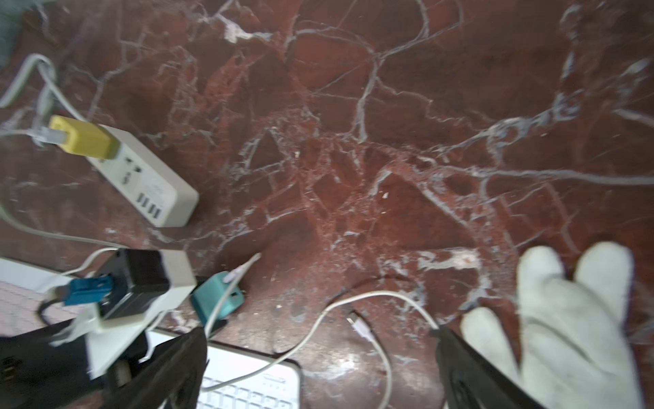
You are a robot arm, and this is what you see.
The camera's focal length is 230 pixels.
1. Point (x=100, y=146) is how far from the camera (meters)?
I'd say 0.265 m.
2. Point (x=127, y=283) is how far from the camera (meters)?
I'd say 0.145 m.
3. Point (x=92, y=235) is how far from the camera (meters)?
I'd say 0.338 m.
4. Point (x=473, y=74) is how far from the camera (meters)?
I'd say 0.207 m.
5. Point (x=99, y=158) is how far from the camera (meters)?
I'd say 0.293 m.
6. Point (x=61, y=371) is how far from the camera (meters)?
I'd say 0.159 m.
